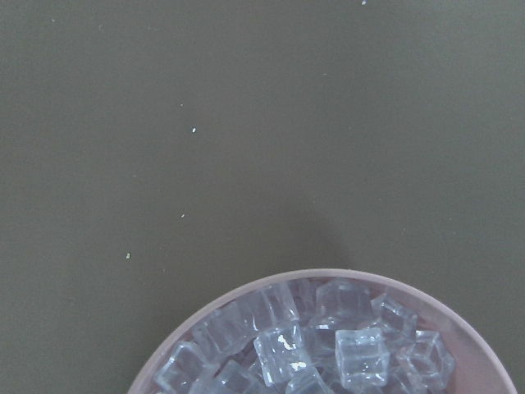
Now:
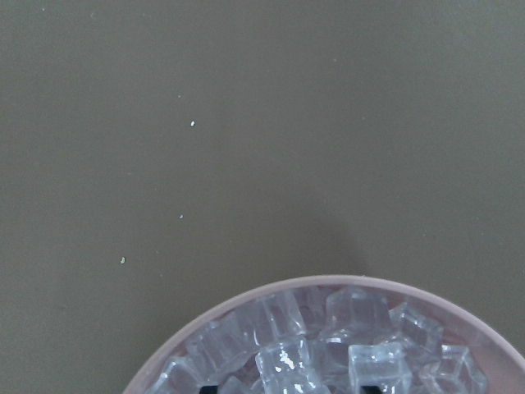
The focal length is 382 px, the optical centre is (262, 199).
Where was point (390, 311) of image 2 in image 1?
[371, 301]
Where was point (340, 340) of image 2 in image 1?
[328, 326]
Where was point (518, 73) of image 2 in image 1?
[487, 89]
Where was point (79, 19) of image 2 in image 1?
[88, 30]
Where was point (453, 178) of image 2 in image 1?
[429, 183]
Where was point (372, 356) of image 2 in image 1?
[356, 340]
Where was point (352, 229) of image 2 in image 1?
[338, 228]
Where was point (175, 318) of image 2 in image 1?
[177, 309]
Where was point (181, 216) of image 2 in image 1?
[183, 215]
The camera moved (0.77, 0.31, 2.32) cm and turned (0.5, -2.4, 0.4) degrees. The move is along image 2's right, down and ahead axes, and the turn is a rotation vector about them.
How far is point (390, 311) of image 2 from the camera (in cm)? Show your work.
Match in image 1: (371, 301)
Lens distortion: small
With the camera's turn undone = (371, 301) rotated by (-0.5, 2.4, -0.4) degrees = (390, 305)
Shift in y = 305 - 311 = -6 px, too small to triangulate
Depth by eye ≈ 17.7 cm
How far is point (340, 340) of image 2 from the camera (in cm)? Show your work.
Match in image 1: (328, 326)
Lens distortion: small
With the camera's turn undone = (328, 326) rotated by (-0.5, 2.4, -0.4) degrees = (346, 330)
Shift in y = 330 - 340 = -10 px
Pixels from centre = 330 - 199 = 131 px
Depth = (focal length · move down - pixels from centre · move ahead) / shift = (382 · 0.31 - 131 · 2.32) / (-10) = (118.42 - 303.92) / (-10) = -185.5 / (-10) = 18.6 cm
